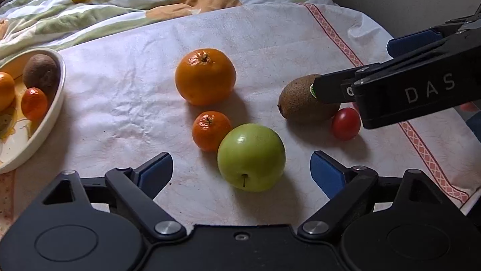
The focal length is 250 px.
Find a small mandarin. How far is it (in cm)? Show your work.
Location: (211, 130)
Edge pixels: (198, 147), (221, 112)
Span in the image = √((221 - 198)² + (147 - 112)²) = 42 px
Actual span ≈ 3.7 cm
Distance from the camera = focal length × actual span / span in the image = 250 × 3.7 / 42 = 22.0 cm
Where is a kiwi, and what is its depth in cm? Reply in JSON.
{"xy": [304, 98], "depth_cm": 23.0}
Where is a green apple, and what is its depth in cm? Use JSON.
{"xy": [251, 157], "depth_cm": 17.7}
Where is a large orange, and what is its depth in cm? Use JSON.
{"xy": [205, 77], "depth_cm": 23.1}
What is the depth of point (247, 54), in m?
0.316
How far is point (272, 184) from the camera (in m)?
0.189
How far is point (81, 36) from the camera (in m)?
0.614
